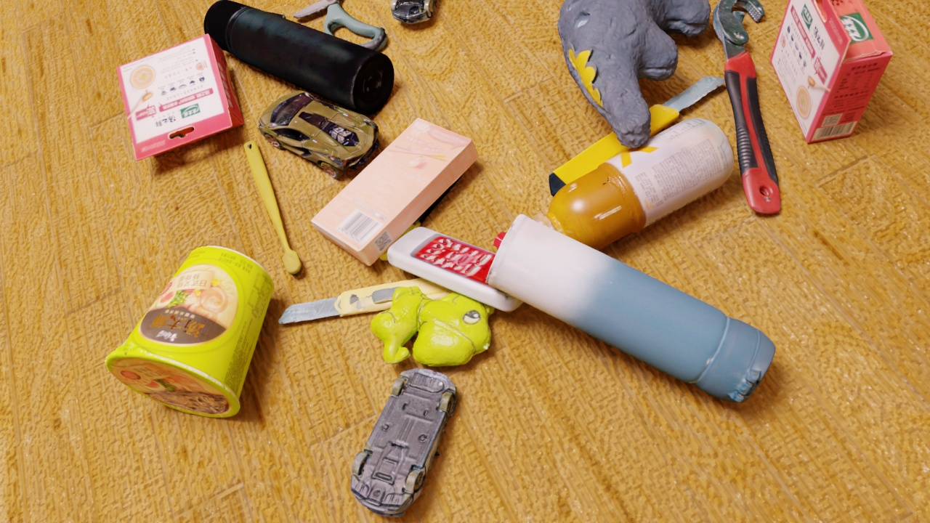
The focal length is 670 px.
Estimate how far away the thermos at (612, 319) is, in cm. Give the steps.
Edges: (495, 242), (763, 377)
Real size across the line of sight: about 23.4 cm
Apparent size = sqrt((763 - 495)^2 + (377 - 242)^2) = 300 px
Distance from the camera = focal length * real size / apparent size = 670 * 23.4 / 300 = 52.3 cm
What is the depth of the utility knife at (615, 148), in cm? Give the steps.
Edges: (549, 187), (721, 77)
Real size across the line of sight: about 19.9 cm
Apparent size = sqrt((721 - 549)^2 + (187 - 77)^2) = 204 px
Distance from the camera = focal length * real size / apparent size = 670 * 19.9 / 204 = 65.4 cm
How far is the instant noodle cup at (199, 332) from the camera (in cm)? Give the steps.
Edges: (216, 246), (170, 408)
Real size across the line of sight: about 14.7 cm
Apparent size = sqrt((216 - 170)^2 + (408 - 246)^2) = 168 px
Distance from the camera = focal length * real size / apparent size = 670 * 14.7 / 168 = 58.6 cm
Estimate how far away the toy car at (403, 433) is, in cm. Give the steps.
Edges: (431, 370), (372, 512)
Real size across the line of sight: about 12.3 cm
Apparent size = sqrt((431 - 372)^2 + (512 - 370)^2) = 154 px
Distance from the camera = focal length * real size / apparent size = 670 * 12.3 / 154 = 53.5 cm
